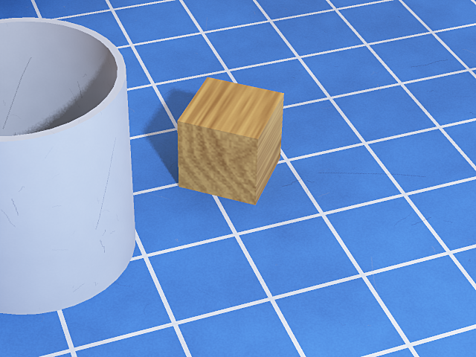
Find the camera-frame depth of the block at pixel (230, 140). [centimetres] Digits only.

42.1

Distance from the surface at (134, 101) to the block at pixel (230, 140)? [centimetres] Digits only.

9.1

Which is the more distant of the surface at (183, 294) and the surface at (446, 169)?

surface at (446, 169)

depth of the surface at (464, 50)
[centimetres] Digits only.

53.8

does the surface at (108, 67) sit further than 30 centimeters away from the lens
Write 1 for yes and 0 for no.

1

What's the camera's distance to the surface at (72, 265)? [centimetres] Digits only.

37.8

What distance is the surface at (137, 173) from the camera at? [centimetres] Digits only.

45.3

